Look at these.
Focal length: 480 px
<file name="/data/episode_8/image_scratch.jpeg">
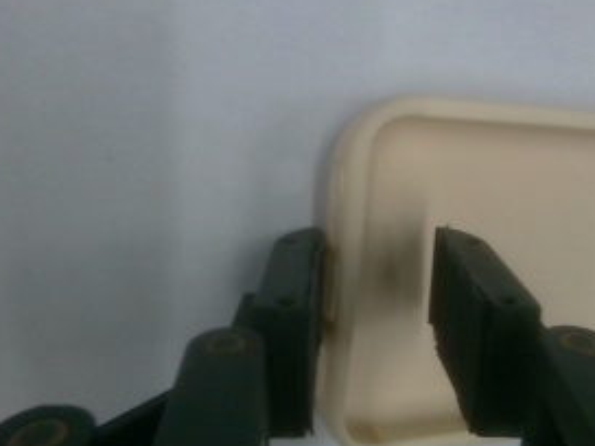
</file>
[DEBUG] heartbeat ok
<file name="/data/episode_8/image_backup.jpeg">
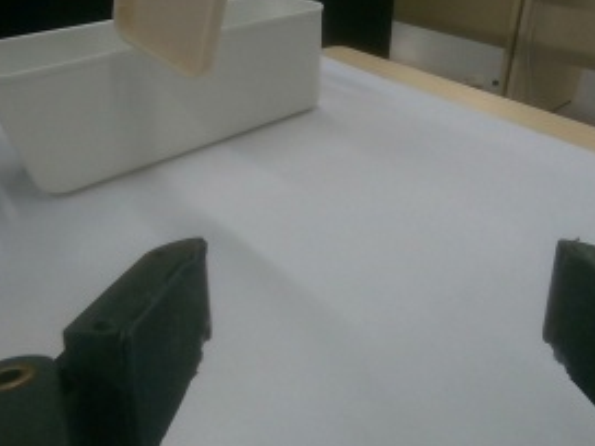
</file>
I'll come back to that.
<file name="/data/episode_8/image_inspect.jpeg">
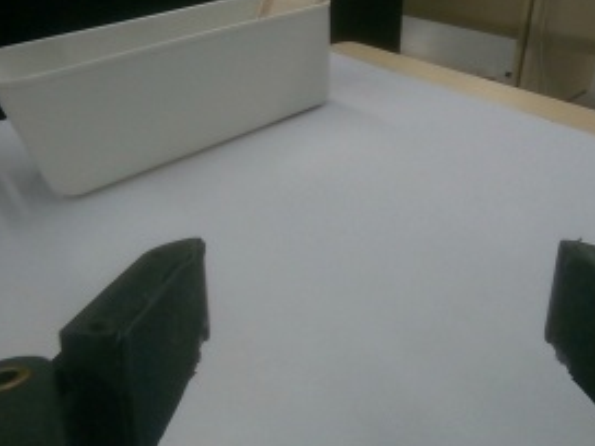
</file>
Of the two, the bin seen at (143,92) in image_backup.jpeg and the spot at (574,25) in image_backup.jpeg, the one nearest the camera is the bin seen at (143,92) in image_backup.jpeg.
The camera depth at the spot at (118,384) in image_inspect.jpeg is 7 cm.
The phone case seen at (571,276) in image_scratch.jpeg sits 12 cm from the camera.
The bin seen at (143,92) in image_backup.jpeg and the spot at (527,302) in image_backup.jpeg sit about 30 cm from each other.
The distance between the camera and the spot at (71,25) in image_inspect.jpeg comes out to 65 cm.
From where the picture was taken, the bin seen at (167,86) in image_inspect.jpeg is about 37 cm away.
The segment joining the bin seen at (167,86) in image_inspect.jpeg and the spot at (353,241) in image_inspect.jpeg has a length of 19 cm.
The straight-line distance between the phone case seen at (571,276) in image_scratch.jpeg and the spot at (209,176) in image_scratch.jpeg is 10 cm.
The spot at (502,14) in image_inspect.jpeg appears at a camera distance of 158 cm.
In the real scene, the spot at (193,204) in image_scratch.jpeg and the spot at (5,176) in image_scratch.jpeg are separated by 3 cm, point to point.
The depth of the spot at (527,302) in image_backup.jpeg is 25 cm.
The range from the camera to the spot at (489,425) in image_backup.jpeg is 20 cm.
